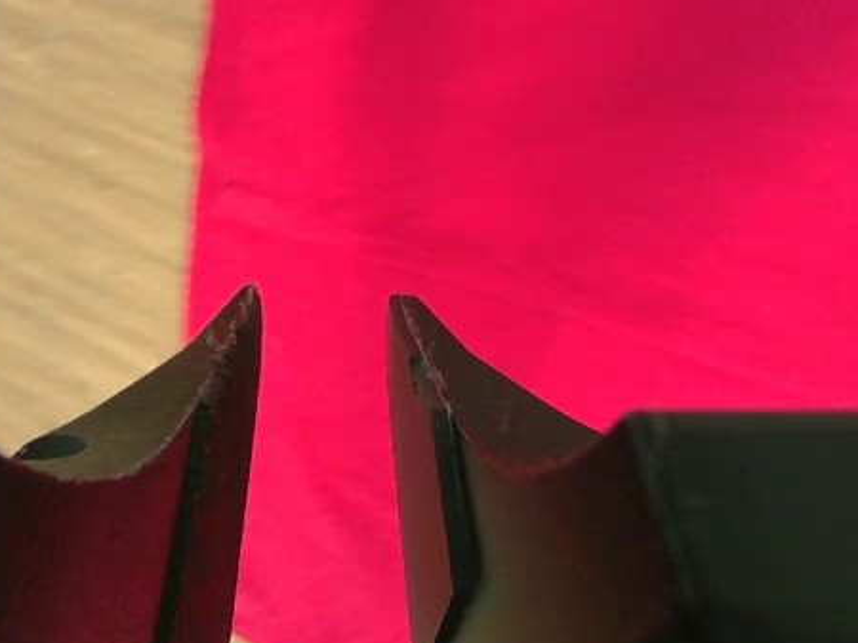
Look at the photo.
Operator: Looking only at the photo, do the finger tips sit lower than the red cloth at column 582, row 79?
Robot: yes
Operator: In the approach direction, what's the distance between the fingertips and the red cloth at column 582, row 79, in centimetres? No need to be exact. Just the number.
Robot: 7
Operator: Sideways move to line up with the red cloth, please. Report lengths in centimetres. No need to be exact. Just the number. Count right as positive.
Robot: +7
